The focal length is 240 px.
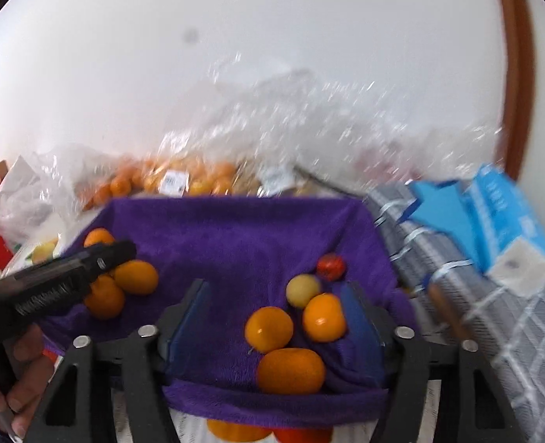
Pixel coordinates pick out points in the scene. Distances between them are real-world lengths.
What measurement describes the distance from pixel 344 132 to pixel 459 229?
0.733 feet

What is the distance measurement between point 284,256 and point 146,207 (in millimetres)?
187

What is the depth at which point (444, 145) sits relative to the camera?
33.8 centimetres

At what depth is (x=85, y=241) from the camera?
0.215 metres

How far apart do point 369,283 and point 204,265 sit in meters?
0.156

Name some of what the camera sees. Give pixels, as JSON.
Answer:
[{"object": "grey checked cloth", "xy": [506, 327]}]

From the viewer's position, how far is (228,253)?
24.4 centimetres

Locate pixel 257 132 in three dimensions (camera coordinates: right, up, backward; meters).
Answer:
(-0.024, 0.137, -0.354)

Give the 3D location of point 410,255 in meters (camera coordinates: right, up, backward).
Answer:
(0.122, -0.030, -0.187)

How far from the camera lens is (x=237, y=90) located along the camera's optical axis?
35.2 cm

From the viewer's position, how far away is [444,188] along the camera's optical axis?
0.255 metres

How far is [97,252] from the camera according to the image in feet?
0.442

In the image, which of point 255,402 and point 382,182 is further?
point 382,182

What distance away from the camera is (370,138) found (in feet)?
1.107

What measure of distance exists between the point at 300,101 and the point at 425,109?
9.19 inches

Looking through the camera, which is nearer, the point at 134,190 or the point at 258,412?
the point at 258,412

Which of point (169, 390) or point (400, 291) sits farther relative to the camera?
point (400, 291)

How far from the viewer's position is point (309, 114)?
13.45 inches
